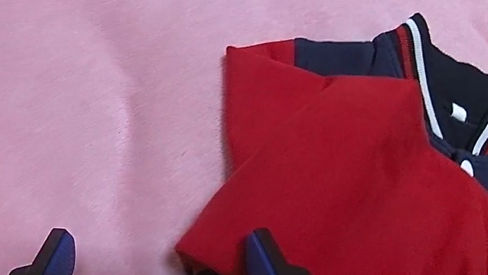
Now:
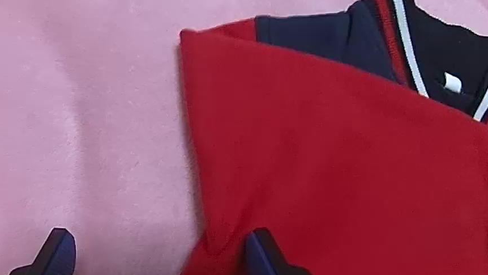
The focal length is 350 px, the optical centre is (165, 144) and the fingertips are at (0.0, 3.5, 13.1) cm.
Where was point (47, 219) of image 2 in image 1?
[93, 198]
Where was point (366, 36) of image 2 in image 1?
[388, 64]
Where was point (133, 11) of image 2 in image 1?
[188, 20]
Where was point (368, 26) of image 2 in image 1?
[389, 56]
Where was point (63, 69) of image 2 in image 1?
[118, 64]
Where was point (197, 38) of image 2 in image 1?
[240, 54]
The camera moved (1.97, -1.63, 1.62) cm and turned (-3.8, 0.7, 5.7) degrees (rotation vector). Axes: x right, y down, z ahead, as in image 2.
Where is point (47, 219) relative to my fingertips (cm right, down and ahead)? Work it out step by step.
Same point in image 1: (93, 198)
Lens distortion: too large to triangulate
Estimated depth ~ 14.9 cm
Right of the camera ~ -5.3 cm
Down from the camera ~ 3.4 cm
From the fingertips = (right, down, depth) - fingertips = (-5.3, 3.4, 14.9) - (0.0, 3.5, 13.1) = (-5.3, -0.1, 1.8) cm
Between the fingers? no
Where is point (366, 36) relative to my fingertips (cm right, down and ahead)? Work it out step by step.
Same point in image 1: (388, 64)
Lens distortion: too large to triangulate
Estimated depth ~ 15.9 cm
Right of the camera ~ 10.8 cm
Down from the camera ~ -5.8 cm
From the fingertips = (right, down, depth) - fingertips = (10.8, -5.8, 15.9) - (0.0, 3.5, 13.1) = (10.8, -9.3, 2.8) cm
Between the fingers? no
